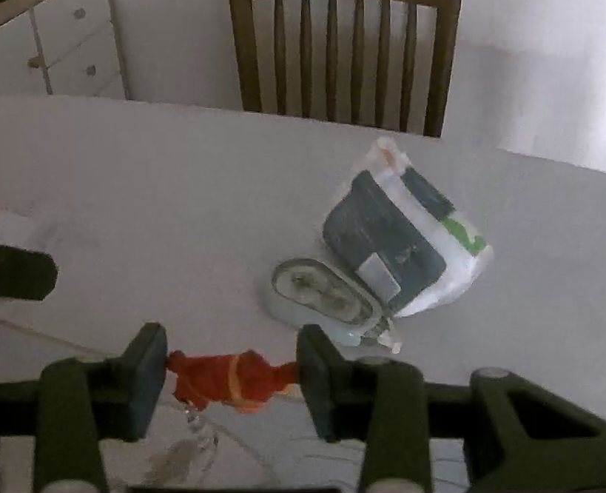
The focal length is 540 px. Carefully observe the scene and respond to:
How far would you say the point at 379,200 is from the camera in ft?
1.113

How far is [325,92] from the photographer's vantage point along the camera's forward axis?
1121mm

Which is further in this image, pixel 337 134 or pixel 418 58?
pixel 418 58

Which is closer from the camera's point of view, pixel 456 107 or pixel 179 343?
pixel 179 343

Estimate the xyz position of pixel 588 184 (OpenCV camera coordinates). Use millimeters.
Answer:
(253, -49, 438)

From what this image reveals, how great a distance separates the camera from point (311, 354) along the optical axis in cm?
12.0

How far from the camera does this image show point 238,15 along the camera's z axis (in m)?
0.988

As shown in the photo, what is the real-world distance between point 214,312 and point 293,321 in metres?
0.050

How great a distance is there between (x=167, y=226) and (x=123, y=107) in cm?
21.2

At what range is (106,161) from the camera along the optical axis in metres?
0.466

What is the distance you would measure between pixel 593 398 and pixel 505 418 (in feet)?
0.842

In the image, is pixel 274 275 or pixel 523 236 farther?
pixel 523 236

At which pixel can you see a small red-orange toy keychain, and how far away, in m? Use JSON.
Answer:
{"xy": [227, 380], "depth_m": 0.138}

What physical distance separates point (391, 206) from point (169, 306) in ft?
0.495

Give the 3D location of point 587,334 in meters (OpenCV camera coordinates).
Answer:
(0.183, 0.058, 0.318)

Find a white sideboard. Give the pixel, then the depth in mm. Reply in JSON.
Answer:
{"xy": [38, 36], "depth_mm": 879}

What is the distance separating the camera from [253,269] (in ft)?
1.198

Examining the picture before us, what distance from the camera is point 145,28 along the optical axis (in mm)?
1162

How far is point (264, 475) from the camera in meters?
0.256
